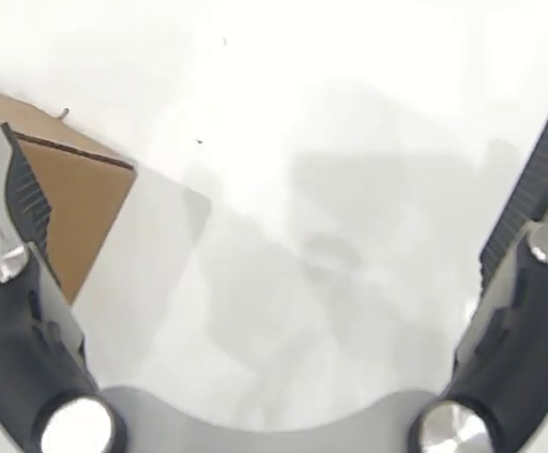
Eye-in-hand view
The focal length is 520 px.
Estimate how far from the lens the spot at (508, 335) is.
3.0 in.
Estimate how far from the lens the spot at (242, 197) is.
8.6 in.
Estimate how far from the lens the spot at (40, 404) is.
2.8 in.
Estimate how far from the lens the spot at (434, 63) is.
7.9 in.
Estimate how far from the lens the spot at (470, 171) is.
7.6 in.
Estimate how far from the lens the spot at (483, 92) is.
7.6 in.
